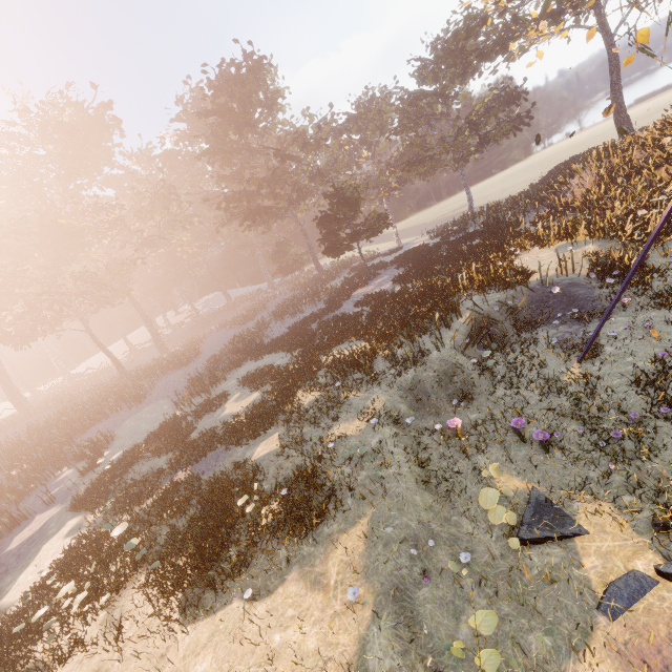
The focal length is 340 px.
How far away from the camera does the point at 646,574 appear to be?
219 inches

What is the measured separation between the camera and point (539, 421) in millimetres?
9227

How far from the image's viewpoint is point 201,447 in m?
16.3

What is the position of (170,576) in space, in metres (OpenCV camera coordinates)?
(-4.44, 6.47, 9.02)

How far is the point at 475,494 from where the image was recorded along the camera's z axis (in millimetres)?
8391

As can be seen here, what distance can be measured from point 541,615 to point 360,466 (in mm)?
4745

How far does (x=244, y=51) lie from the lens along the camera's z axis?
113 feet

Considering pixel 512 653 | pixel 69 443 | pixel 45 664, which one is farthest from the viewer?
pixel 69 443

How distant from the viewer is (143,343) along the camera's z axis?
75000 mm

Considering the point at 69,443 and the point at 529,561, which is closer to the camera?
the point at 529,561

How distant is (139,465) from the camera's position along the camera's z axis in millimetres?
17812

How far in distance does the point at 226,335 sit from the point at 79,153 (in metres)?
29.7

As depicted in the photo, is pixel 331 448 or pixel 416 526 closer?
pixel 416 526

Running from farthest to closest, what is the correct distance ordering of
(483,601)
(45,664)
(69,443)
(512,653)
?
1. (69,443)
2. (45,664)
3. (483,601)
4. (512,653)

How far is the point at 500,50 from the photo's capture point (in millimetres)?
30250

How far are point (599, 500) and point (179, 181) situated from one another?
70.6m

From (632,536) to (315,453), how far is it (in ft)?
26.3

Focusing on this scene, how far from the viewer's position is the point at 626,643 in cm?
504

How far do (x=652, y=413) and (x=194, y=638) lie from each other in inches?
463

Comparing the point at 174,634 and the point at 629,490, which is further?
the point at 174,634

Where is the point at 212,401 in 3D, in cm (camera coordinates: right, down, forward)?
(-787, 418, 2142)

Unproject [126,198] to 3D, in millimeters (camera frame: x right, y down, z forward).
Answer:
(-40368, -26406, 64750)

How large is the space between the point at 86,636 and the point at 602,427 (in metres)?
14.3
